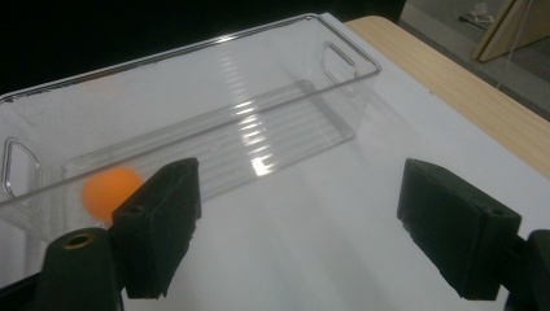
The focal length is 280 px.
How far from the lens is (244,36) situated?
0.242 metres

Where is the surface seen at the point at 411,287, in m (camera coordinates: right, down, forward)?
(0.090, 0.086, 0.184)

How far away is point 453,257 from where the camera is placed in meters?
0.074

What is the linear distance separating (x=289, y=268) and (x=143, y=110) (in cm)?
18.4

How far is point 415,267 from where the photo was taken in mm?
191

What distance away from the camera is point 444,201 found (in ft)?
0.252

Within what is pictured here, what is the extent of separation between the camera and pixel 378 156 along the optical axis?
0.813 feet

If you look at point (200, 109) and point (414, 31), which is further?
point (414, 31)

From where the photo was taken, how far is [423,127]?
0.268 metres

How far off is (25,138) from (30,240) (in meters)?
0.075

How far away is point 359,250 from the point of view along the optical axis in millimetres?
198

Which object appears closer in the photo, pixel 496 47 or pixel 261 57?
pixel 261 57

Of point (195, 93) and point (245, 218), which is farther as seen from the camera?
point (195, 93)

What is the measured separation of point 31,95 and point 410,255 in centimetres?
29.1

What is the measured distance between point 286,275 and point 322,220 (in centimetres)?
4.8

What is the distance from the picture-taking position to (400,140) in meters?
0.258

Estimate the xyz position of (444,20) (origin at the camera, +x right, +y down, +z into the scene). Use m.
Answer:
(1.035, -0.826, 1.705)
